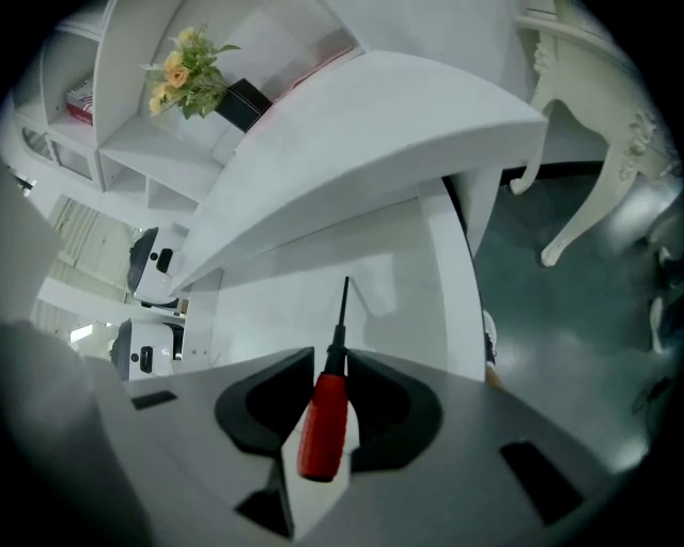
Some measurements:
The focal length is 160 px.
1. How much distance lies between the screwdriver @ (x=324, y=418) and the open drawer @ (x=267, y=315), point to point? A rough figure will do.
21cm
2. Estimate the distance from the camera to the open drawer @ (x=267, y=315). A rough figure will do.
26cm
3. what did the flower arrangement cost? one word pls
Unknown
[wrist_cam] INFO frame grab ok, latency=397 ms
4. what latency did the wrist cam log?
397 ms
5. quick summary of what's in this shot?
A gripper holds a red-handled screwdriver over an open white drawer, with white shelves and a vase of yellow and orange flowers nearby.
6. How far into the scene is the screwdriver @ (x=324, y=418), counting from the camera? A rough figure will do.
8cm
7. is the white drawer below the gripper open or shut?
It's open
8. Between point (x=204, y=291) and point (x=288, y=301), which is at greater depth?
point (x=204, y=291)
